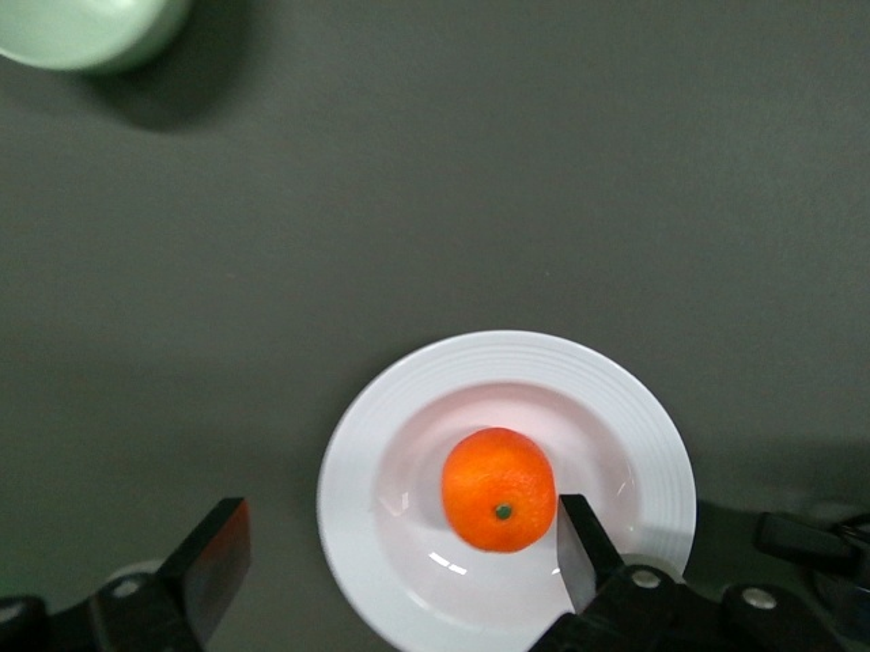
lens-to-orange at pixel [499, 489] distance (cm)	27.3
